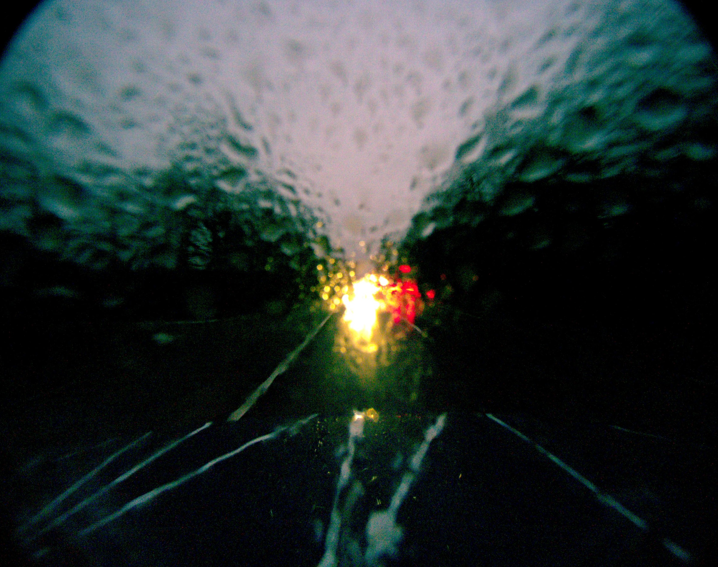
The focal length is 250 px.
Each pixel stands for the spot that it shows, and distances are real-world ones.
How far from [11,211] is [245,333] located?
7319 mm

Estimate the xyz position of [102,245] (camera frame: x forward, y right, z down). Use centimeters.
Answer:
(2712, -2773, -434)

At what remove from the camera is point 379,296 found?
49.4 meters

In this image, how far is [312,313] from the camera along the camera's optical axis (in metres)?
15.6

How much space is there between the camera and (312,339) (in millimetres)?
7724

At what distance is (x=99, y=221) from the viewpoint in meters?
28.4

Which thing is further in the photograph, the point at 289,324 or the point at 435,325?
the point at 289,324

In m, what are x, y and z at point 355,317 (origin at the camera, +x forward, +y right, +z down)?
(12.38, -0.25, 1.54)

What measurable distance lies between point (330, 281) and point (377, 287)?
30010 mm

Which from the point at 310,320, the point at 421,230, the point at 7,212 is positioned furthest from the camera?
the point at 421,230

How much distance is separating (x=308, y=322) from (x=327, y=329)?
2.53m

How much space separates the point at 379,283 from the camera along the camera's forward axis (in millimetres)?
49604

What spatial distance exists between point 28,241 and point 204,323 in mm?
33207

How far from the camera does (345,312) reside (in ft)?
48.2

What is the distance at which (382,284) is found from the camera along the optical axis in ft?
163

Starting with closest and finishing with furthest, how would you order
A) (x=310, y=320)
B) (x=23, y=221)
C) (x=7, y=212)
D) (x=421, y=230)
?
(x=7, y=212), (x=310, y=320), (x=23, y=221), (x=421, y=230)

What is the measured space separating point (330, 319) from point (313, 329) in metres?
2.69

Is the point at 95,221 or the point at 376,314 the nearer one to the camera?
the point at 376,314

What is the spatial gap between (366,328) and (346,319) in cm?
281

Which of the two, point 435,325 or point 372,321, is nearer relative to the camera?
point 435,325

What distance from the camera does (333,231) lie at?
55.4 m

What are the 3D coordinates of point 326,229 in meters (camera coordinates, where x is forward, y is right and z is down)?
(52.58, -7.06, -11.81)

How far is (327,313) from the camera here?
14.6 m
